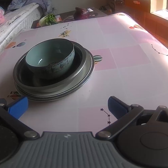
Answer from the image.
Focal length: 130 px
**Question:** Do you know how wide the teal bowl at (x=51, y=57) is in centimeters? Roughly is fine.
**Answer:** 10 centimeters

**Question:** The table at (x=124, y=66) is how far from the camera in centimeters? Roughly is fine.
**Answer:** 30 centimeters

